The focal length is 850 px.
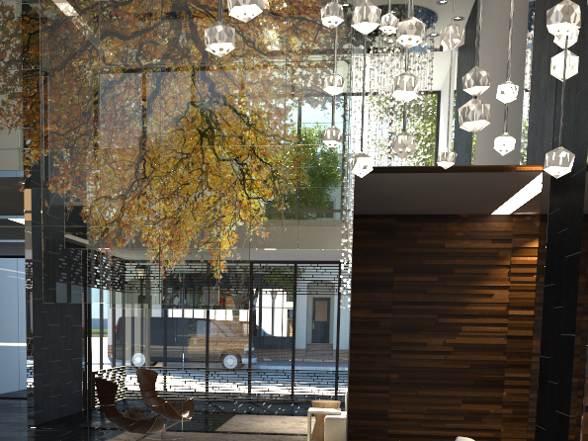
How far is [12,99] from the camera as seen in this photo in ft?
21.6

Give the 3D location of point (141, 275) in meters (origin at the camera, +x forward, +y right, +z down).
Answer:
(6.37, -1.13, 0.39)

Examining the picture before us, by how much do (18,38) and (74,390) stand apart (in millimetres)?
2806

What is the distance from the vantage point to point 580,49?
6.57m

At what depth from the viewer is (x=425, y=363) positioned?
9.91m

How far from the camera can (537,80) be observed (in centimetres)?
727

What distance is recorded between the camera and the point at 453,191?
27.9 ft

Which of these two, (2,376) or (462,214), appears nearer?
(462,214)

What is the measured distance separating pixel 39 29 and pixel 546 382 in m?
4.64

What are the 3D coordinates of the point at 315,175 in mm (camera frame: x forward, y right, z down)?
(6366, 149, -301)

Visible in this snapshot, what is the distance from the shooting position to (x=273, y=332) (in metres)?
7.17

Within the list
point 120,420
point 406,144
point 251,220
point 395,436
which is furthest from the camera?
point 395,436

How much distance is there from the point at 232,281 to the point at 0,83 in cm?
233

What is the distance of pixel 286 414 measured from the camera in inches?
278

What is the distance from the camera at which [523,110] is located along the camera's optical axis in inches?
285

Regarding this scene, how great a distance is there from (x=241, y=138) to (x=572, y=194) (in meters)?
2.38

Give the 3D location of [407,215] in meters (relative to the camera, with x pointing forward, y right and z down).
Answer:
(10.15, 1.29, -0.04)

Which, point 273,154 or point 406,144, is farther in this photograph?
point 273,154

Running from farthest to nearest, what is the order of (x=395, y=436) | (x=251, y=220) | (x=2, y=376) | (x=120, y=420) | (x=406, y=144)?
(x=2, y=376)
(x=395, y=436)
(x=120, y=420)
(x=251, y=220)
(x=406, y=144)

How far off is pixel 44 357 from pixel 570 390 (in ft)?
14.1

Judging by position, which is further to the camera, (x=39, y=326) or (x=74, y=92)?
(x=39, y=326)

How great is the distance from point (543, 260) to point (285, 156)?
7.73ft

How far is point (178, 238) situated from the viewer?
638 cm
